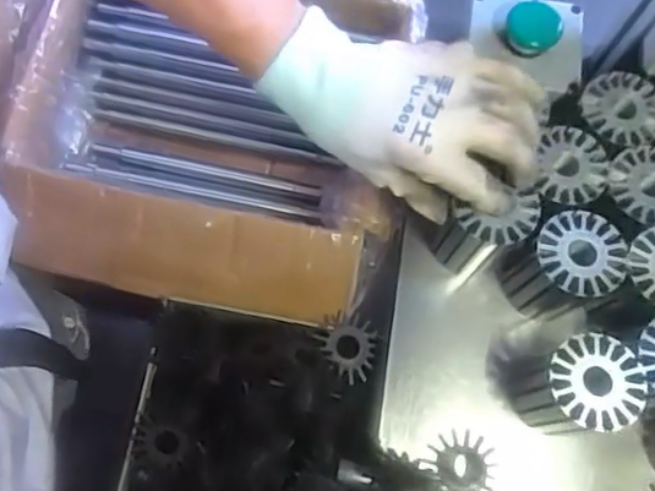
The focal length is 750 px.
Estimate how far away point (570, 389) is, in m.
0.43
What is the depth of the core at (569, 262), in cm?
48.8
